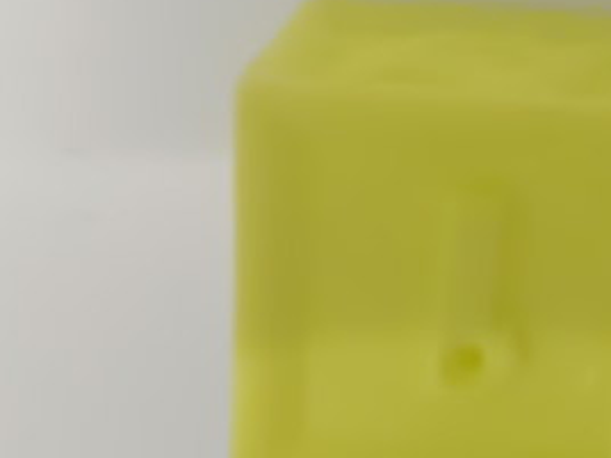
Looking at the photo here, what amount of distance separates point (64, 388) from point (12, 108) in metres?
0.050

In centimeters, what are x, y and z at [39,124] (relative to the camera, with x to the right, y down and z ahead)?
(-4.2, -1.7, 18.9)

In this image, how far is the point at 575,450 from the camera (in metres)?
0.143

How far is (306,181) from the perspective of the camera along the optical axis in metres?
0.133

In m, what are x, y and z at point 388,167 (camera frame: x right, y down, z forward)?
(0.010, -0.007, 0.132)

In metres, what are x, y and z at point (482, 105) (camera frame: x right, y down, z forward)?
(0.020, -0.014, 0.131)

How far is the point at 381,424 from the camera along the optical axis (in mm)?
144

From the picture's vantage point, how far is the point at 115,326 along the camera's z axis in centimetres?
20.0

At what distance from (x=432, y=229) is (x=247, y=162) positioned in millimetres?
23

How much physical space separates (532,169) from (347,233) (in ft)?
0.075

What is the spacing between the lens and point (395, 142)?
0.431 ft

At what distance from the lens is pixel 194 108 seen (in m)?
0.185

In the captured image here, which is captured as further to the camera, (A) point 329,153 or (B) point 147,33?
(B) point 147,33

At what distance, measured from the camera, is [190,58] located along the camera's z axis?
182 mm

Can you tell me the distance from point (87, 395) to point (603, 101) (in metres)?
0.110

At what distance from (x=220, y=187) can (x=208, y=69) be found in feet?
0.065

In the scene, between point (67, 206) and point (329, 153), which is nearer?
point (329, 153)

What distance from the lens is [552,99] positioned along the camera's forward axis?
0.133m

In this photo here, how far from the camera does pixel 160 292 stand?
0.647 ft
